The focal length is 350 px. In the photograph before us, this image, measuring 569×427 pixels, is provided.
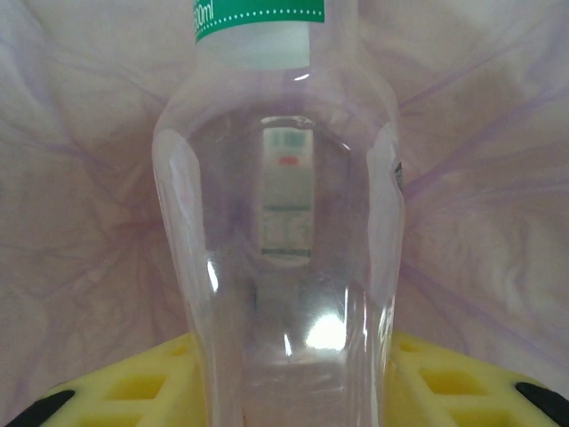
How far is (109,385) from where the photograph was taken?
6.8 centimetres

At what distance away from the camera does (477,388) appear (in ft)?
0.21

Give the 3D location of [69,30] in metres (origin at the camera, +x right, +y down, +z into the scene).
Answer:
(-0.090, -0.076, 0.141)

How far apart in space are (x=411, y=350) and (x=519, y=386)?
2.2 cm

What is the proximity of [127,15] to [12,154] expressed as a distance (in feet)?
0.27

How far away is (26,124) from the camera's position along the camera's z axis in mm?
156

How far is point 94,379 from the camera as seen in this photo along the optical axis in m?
0.07

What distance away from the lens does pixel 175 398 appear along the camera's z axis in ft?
0.20

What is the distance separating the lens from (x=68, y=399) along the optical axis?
6.1 centimetres

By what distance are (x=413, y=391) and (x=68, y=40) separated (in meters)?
0.18

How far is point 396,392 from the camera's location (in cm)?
7.0

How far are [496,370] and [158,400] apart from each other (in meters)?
0.06

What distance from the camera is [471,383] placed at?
0.07 m

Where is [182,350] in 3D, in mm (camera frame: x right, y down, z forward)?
(-24, 32, 80)
